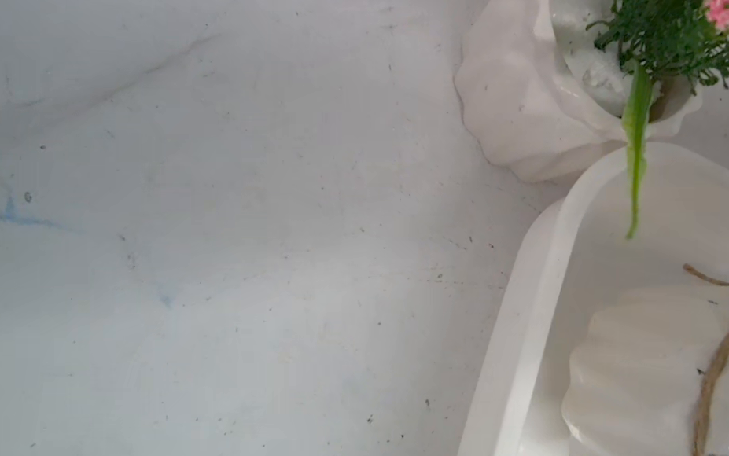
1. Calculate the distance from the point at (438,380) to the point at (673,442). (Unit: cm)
10.6 cm
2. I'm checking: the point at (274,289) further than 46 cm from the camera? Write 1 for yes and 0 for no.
0
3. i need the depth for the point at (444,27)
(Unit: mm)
247 mm
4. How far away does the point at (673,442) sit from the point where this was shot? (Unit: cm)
14.5 cm
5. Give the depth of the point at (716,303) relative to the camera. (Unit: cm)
15.2 cm
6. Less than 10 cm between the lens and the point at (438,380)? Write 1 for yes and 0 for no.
0
